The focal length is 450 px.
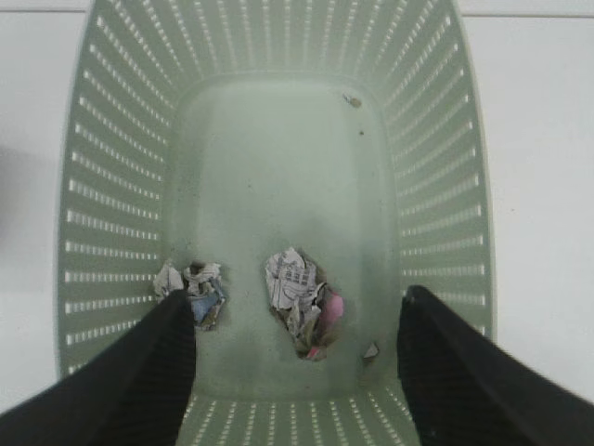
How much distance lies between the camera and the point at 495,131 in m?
0.268

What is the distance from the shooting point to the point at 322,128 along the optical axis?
10.41 inches

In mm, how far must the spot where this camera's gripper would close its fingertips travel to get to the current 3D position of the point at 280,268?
115

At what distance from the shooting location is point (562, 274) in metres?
0.254

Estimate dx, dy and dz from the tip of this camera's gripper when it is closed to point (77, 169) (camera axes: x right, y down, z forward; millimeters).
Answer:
(-85, -39, 57)

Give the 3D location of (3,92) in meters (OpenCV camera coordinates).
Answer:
(-0.172, -0.066, 0.268)

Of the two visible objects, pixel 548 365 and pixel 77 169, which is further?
pixel 548 365

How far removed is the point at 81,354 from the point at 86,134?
8.5 centimetres

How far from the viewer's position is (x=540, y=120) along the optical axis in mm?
269

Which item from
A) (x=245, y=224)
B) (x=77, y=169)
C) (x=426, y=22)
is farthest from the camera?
(x=245, y=224)

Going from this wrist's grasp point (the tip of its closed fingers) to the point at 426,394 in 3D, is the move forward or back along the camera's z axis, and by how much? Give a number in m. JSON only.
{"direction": "back", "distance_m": 0.021}

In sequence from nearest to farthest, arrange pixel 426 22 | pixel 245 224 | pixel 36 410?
pixel 36 410 → pixel 426 22 → pixel 245 224

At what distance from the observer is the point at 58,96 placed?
268 millimetres

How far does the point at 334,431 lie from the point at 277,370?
51mm

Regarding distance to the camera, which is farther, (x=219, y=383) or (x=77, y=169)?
(x=219, y=383)

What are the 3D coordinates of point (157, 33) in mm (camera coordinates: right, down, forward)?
(-68, -82, 221)

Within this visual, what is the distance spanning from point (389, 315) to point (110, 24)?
19.3 cm

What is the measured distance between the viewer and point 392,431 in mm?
191

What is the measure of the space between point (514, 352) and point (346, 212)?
0.117 m

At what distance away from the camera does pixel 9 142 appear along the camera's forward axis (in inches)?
10.35

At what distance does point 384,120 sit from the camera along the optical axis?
10.26 inches

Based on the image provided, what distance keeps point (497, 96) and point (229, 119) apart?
0.158 metres

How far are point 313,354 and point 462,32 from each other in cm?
16.4

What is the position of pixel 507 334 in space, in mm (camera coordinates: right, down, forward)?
(113, 70, 249)

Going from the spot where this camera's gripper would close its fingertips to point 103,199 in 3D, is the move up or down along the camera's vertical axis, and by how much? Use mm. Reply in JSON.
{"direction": "up", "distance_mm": 28}

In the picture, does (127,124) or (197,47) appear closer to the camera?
(127,124)

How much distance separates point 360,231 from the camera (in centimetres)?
25.3
